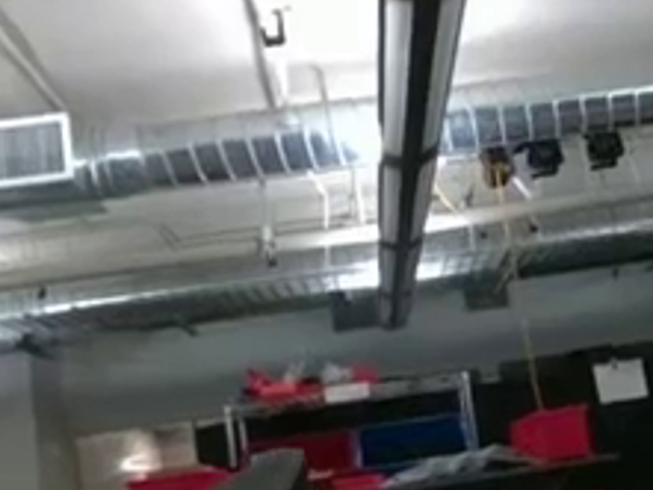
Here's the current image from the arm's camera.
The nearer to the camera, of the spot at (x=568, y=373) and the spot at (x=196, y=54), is the spot at (x=196, y=54).
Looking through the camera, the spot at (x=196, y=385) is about 5.44 m away.
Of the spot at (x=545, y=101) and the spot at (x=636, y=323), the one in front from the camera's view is the spot at (x=545, y=101).
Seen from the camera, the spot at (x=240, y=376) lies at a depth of 5.44 m.
